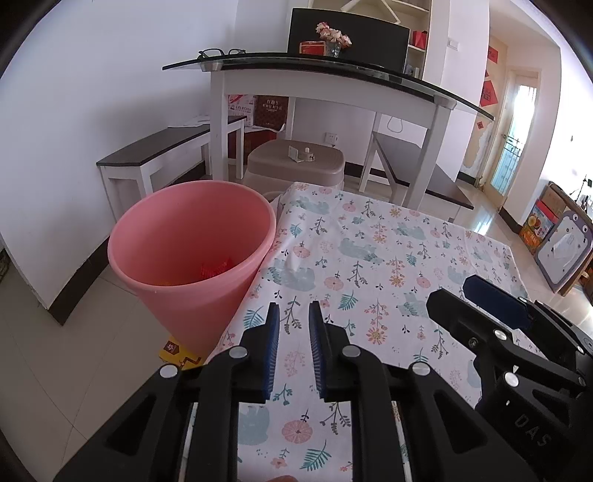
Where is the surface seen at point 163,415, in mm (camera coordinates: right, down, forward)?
(-37, 46, 45)

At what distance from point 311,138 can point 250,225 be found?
153.7cm

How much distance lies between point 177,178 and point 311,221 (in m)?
1.233

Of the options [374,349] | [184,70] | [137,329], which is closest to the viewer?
[374,349]

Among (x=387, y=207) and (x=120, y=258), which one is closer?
(x=120, y=258)

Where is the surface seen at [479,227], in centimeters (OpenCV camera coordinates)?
(164.0, -22.5, 154.5)

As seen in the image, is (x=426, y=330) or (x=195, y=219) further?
(x=195, y=219)

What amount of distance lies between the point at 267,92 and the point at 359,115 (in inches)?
48.47

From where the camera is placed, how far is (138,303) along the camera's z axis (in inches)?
27.75

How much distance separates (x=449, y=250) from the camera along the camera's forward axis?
0.338 meters

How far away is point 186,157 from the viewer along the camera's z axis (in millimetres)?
1268

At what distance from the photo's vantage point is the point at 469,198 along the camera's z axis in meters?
2.020

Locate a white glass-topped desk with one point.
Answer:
(334,74)

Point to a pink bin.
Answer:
(193, 256)

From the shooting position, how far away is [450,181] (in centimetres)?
73.8

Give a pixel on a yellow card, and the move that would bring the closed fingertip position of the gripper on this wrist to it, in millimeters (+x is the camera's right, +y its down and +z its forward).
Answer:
(178, 352), offset (-215, 150, 226)

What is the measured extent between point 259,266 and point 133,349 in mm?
668

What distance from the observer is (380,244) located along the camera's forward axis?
325 millimetres

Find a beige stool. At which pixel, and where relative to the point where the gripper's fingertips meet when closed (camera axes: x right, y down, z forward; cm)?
[297, 163], offset (0.5, -26.4, 43.0)

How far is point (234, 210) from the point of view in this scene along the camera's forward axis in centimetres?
33.8

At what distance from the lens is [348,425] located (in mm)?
144
